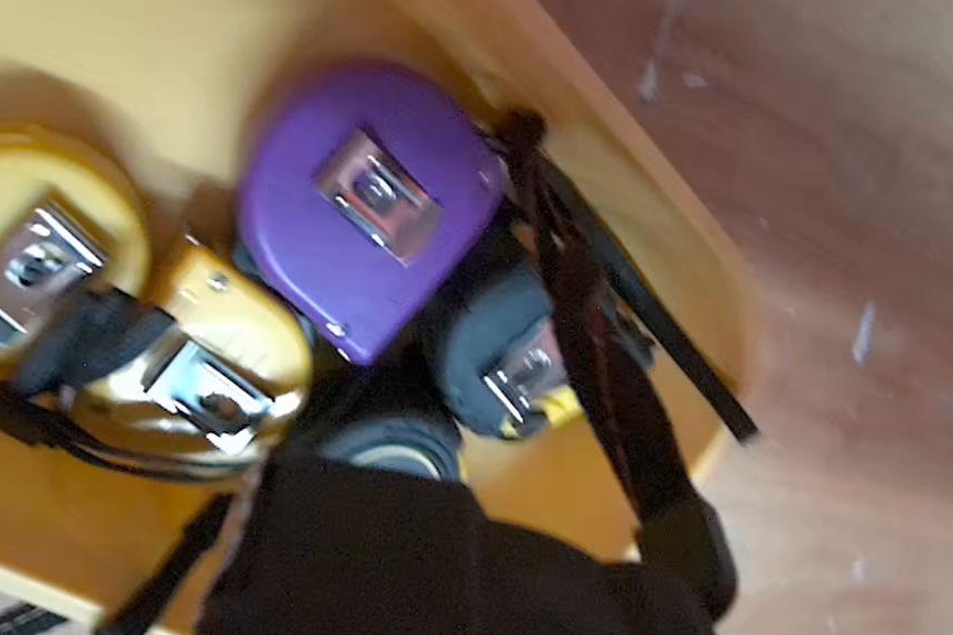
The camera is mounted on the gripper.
### How far off is the purple tape measure from whoever took this picture? Reply in plain English.
Around 19.8 centimetres.

### is the purple tape measure thinner than 3 centimetres across
Write 1 for yes and 0 for no.
0

